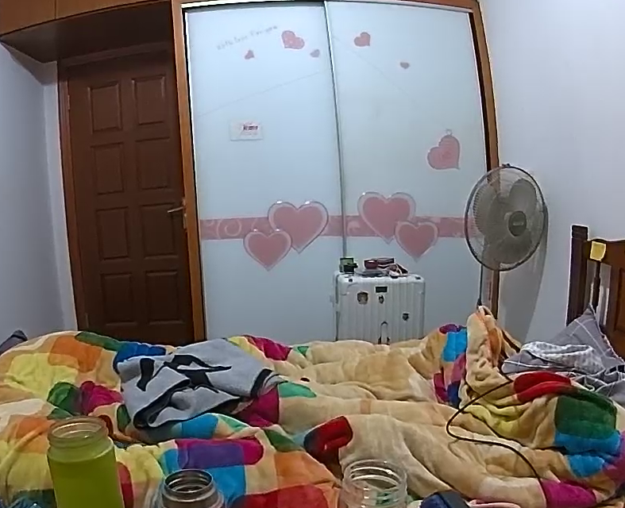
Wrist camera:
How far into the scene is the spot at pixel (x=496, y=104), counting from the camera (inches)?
93 inches

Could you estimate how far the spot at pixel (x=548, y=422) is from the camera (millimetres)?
800 millimetres

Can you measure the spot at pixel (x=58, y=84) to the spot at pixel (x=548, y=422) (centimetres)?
319 centimetres

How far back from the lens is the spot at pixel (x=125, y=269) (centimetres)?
294 centimetres

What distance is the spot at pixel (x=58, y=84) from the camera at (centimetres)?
279 centimetres

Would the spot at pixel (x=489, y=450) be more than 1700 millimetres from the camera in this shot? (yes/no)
No

